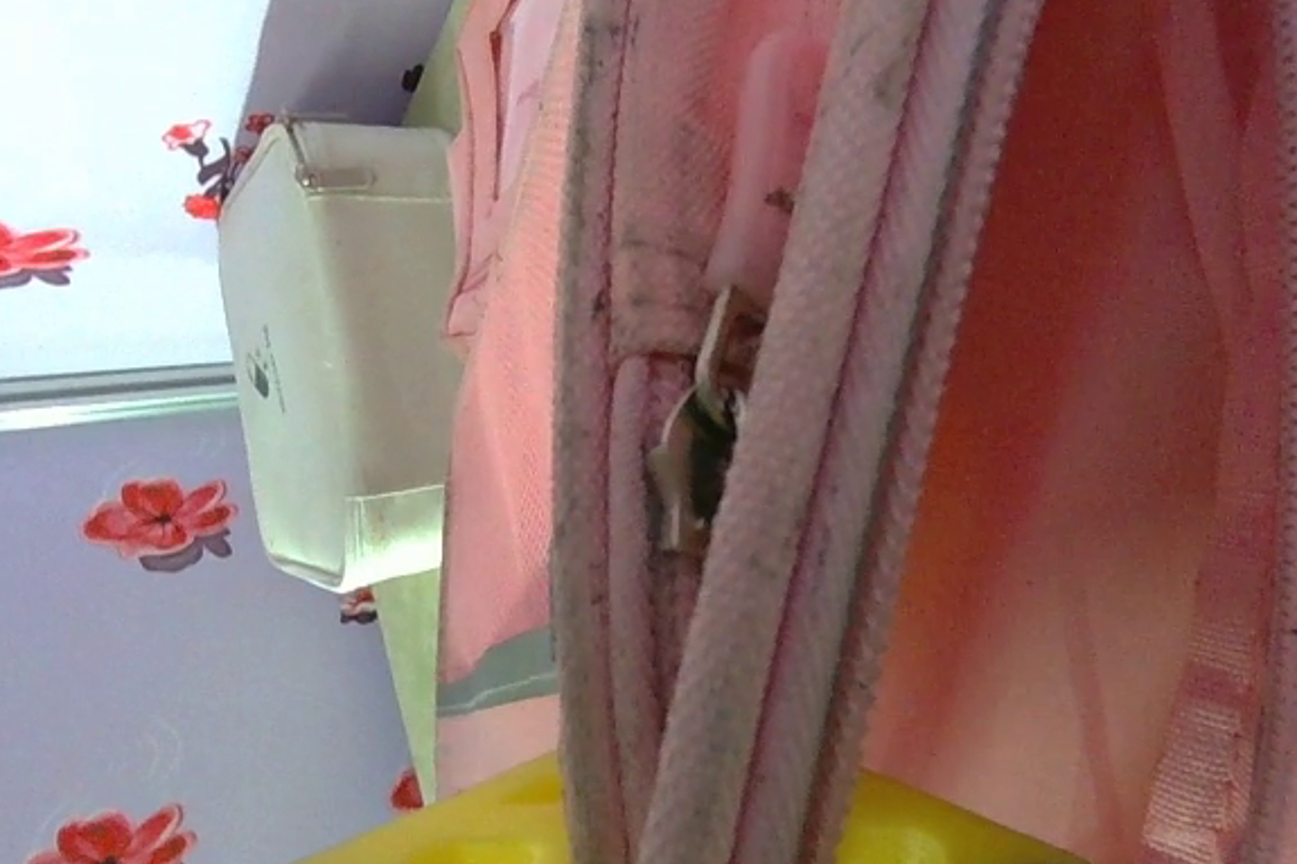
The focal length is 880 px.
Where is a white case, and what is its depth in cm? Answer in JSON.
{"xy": [339, 249], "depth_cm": 43.9}
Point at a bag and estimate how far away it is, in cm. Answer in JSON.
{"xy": [1020, 344], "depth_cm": 14.0}
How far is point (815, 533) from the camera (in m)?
0.063
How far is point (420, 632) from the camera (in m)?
0.656
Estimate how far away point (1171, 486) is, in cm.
13.4
